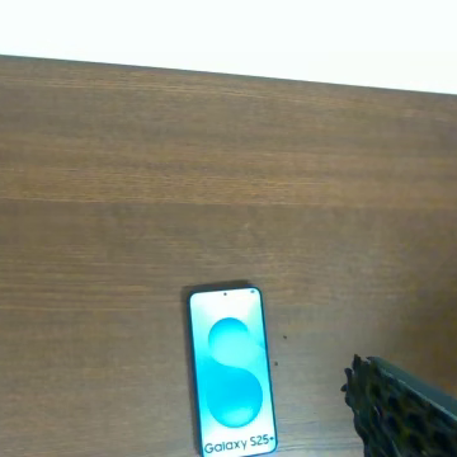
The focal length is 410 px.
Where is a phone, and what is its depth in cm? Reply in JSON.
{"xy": [226, 316], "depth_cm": 40.3}
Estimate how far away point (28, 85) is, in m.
0.413
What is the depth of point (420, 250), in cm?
47.0
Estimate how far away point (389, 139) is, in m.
0.485
